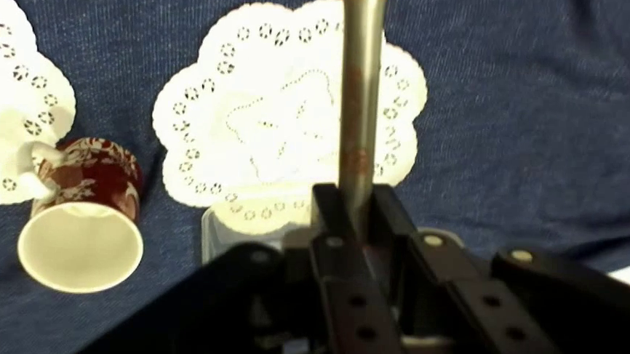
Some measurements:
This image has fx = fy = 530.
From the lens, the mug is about 42.6 cm away.
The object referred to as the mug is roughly 12.6 cm long.
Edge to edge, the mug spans 7.8 cm.
